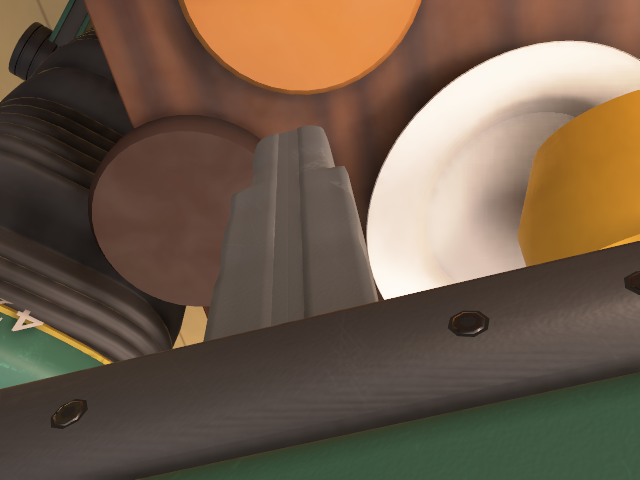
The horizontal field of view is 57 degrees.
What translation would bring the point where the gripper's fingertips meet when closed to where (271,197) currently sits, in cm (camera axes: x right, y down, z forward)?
(-0.5, 1.3, -4.6)

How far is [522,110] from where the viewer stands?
0.417m

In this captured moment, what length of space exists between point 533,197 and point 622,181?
2.49 inches

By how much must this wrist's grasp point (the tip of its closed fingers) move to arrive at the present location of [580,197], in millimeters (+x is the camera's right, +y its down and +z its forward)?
(154, -1, 145)

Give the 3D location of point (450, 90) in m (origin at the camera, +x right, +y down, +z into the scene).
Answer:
(0.088, -0.100, 0.393)

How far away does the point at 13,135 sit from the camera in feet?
1.860

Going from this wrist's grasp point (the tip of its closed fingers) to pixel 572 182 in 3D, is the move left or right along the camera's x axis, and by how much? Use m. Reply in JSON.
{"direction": "right", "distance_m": 0.152}

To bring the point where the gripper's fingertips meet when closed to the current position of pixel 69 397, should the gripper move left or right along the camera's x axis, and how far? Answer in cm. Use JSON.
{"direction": "left", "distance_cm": 2.6}

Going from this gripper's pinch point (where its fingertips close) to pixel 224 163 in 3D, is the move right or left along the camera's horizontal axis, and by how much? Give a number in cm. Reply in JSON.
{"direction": "left", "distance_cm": 6.2}

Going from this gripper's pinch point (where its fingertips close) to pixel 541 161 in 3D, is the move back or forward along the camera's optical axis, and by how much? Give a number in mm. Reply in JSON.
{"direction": "forward", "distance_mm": 195}

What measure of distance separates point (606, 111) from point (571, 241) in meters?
0.083

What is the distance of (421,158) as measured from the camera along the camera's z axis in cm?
41.4

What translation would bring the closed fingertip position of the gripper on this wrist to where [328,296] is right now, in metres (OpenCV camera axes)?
(0.008, 0.033, -0.086)

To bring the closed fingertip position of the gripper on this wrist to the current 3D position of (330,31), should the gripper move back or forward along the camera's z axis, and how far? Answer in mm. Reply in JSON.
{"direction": "forward", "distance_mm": 193}

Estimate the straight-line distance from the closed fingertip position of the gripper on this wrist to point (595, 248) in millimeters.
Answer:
210

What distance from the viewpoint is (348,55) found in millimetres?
385

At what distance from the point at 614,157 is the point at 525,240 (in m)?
0.079

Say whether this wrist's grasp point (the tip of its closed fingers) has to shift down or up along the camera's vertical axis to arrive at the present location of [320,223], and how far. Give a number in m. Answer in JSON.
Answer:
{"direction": "down", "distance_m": 0.020}

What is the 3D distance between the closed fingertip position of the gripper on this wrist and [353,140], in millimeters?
261

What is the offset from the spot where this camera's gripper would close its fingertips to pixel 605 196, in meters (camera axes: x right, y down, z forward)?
(0.162, 0.000, 0.134)
